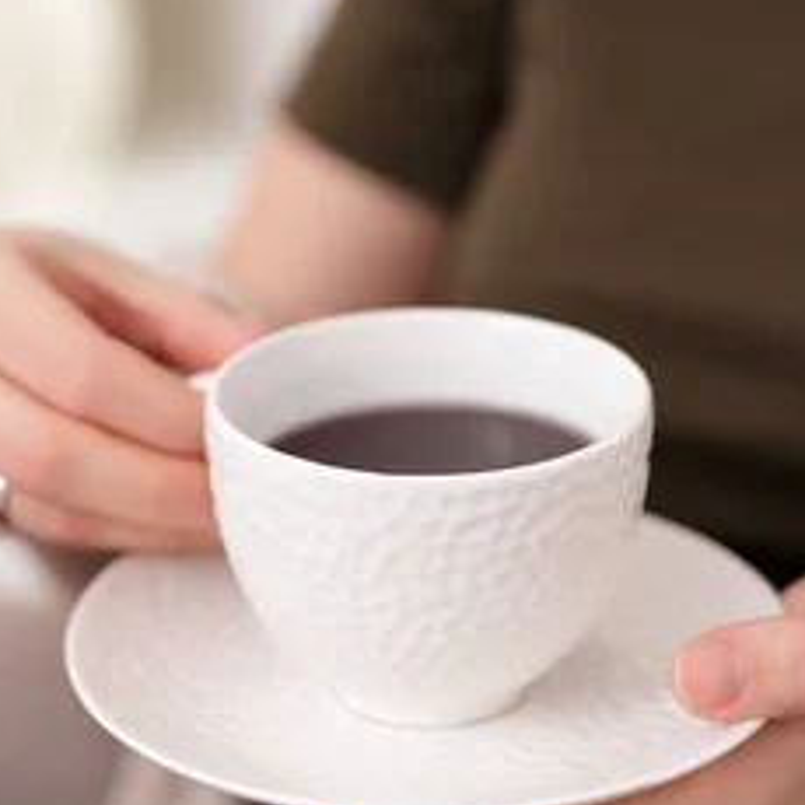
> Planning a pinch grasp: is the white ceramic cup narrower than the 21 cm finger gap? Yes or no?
yes
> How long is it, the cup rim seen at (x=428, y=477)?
Around 8.8 cm long.
